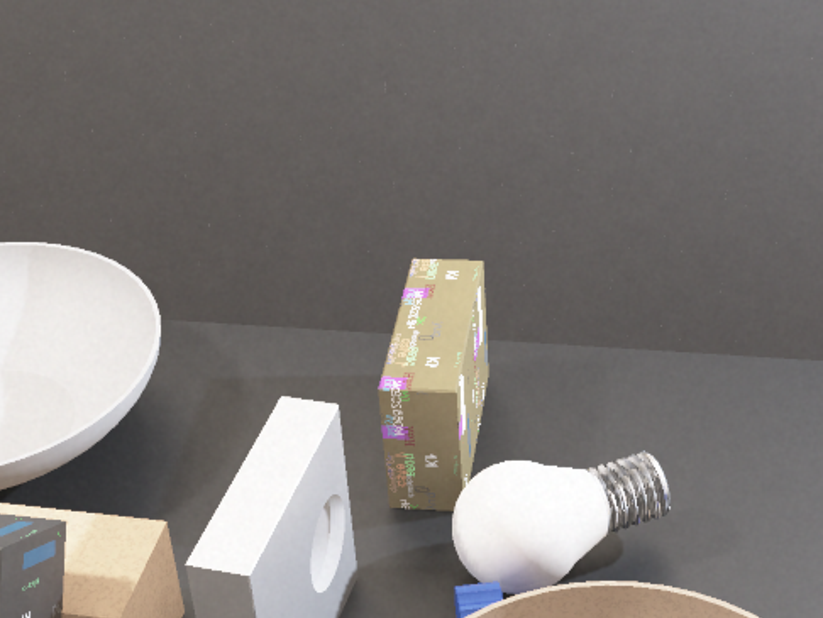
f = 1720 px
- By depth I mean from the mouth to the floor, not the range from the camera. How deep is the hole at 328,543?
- 5 millimeters.
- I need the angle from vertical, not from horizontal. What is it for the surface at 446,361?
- 90°.
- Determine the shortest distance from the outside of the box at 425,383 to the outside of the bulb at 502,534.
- 16 millimeters.
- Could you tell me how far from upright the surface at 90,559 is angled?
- 90°.
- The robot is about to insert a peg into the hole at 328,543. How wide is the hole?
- 35 millimeters.
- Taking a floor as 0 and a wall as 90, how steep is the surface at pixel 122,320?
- 47°.
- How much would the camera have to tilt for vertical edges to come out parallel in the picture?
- 36°.
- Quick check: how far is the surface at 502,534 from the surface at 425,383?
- 68 millimeters.
